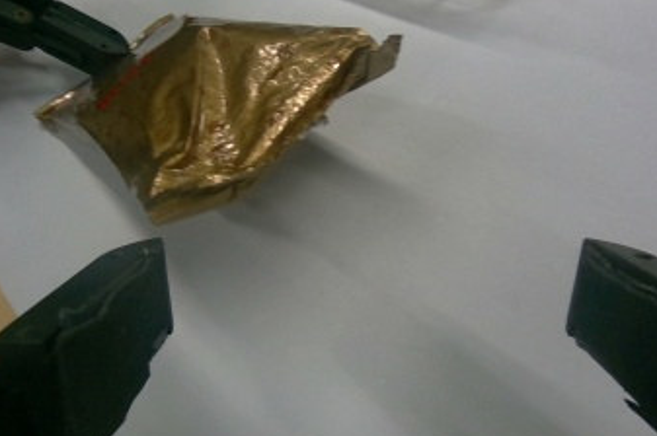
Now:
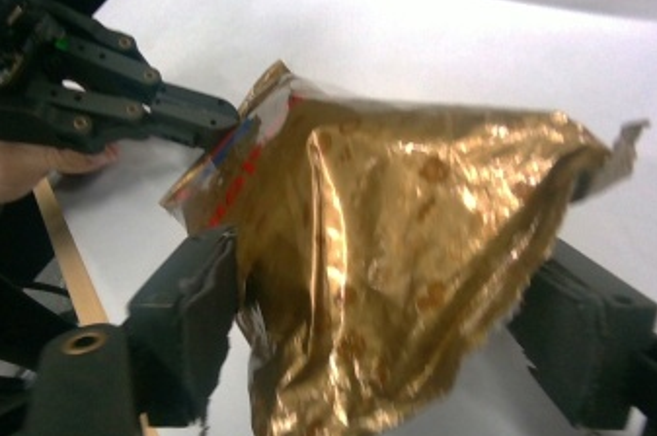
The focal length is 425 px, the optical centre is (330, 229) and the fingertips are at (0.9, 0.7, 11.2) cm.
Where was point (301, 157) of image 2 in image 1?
[191, 44]
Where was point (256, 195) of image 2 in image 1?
[148, 73]
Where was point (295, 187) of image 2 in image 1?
[184, 62]
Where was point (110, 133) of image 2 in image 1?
out of view
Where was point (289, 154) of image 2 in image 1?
[181, 43]
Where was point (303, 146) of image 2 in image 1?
[193, 37]
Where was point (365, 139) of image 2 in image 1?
[240, 34]
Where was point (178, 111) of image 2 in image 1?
[69, 28]
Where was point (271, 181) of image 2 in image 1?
[165, 60]
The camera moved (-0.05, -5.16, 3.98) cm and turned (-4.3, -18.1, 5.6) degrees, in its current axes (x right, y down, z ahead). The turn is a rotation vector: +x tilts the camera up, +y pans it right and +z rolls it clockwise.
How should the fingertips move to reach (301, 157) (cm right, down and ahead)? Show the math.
Match in image 1: (191, 44)
Lens distortion: small
Corrected for the turn = (191, 44) rotated by (4.3, 18.1, -5.6) degrees = (309, 24)
Disparity in y = 24 - 157 = -133 px
Pixels from centre = 24 - 229 = -205 px
Depth = (focal length * move down - pixels from centre * move ahead) / disparity = (425 * (-5.16) - (-205) * 3.98) / (-133) = (-2193 - (-815.9)) / (-133) = -1377.1 / (-133) = 10.4 cm
Right of the camera = (x - centre x) * depth / focal length = (301 - 330) * 10.4 / 425 = -0.7 cm
Down from the camera = (y - centre y) * depth / focal length = (157 - 229) * 10.4 / 425 = -1.8 cm
From the fingertips = (right, down, depth) - fingertips = (-0.7, -1.8, 10.4) - (0.9, 0.7, 11.2) = (-1.6, -2.5, -0.8) cm
Between the fingers? no
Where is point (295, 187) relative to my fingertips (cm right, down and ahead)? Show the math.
Match in image 1: (184, 62)
Lens distortion: small
Corrected for the turn = (184, 62) rotated by (4.3, 18.1, -5.6) degrees = (305, 44)
Disparity in y = 44 - 187 = -143 px
Pixels from centre = 44 - 229 = -185 px
Depth = (focal length * move down - pixels from centre * move ahead) / disparity = (425 * (-5.16) - (-185) * 3.98) / (-143) = (-2193 - (-736.3)) / (-143) = -1456.7 / (-143) = 10.2 cm
Right of the camera = (x - centre x) * depth / focal length = (295 - 330) * 10.2 / 425 = -0.8 cm
Down from the camera = (y - centre y) * depth / focal length = (187 - 229) * 10.2 / 425 = -1.0 cm
From the fingertips = (right, down, depth) - fingertips = (-0.8, -1.0, 10.2) - (0.9, 0.7, 11.2) = (-1.7, -1.7, -1.0) cm
Between the fingers? no
